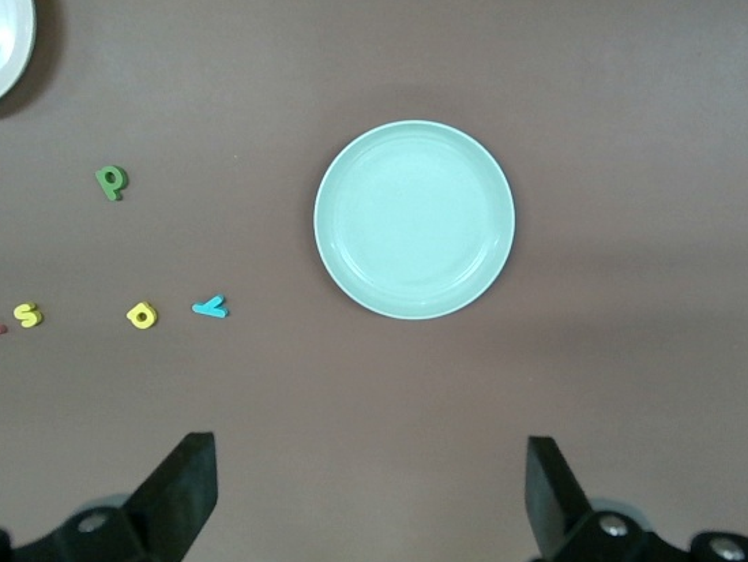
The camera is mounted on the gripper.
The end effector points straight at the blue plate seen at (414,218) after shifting 2 cm right and 5 cm up.
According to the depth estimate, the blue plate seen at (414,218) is 54 cm from the camera.
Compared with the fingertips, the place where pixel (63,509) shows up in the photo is lower.
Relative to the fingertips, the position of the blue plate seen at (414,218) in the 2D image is higher.
